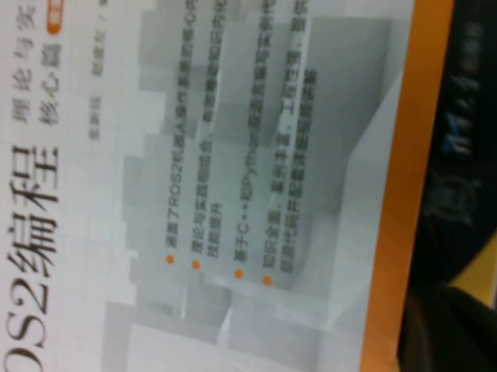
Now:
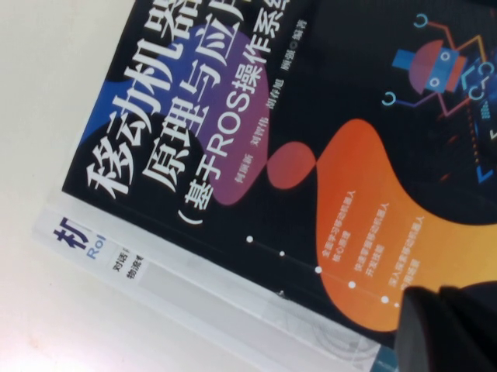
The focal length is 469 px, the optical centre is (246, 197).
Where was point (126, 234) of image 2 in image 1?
out of view
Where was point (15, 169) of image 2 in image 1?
out of view
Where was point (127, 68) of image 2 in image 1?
out of view
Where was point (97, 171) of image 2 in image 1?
out of view
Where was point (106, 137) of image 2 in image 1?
out of view
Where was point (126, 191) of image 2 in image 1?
out of view
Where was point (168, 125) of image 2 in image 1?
out of view
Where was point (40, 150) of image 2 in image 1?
out of view
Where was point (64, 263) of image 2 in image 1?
out of view
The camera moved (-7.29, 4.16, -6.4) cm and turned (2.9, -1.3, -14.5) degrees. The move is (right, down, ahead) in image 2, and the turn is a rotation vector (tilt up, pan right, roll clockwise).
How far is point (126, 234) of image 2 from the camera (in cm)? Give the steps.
Same point in image 1: out of view, so can't triangulate
Depth: about 27.3 cm
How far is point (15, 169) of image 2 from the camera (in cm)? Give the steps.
Same point in image 1: out of view, so can't triangulate
Depth: about 34.2 cm
